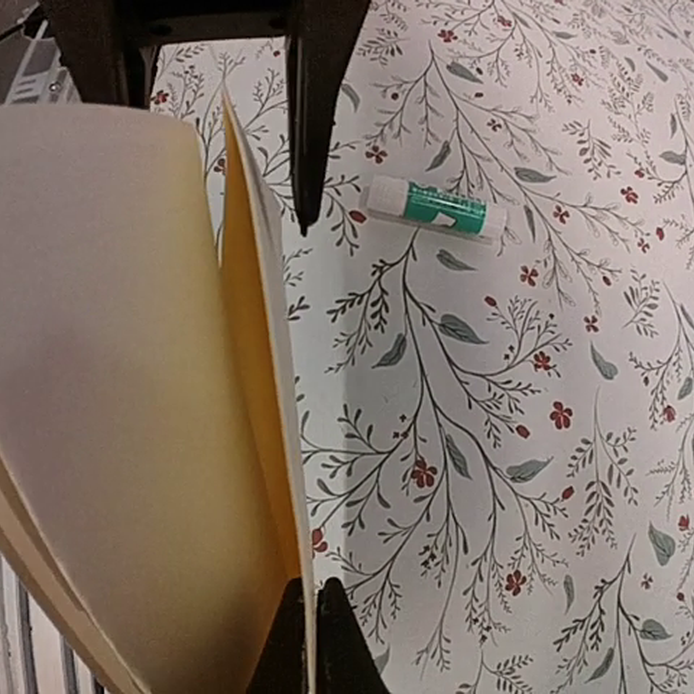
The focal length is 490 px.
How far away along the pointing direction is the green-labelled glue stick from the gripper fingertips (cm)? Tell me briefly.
23.7 centimetres from the fingertips.

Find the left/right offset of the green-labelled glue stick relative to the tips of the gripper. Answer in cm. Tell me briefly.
Close to 6.1 centimetres to the right.

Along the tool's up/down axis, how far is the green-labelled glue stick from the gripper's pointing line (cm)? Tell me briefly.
Looks like 4.3 centimetres up.

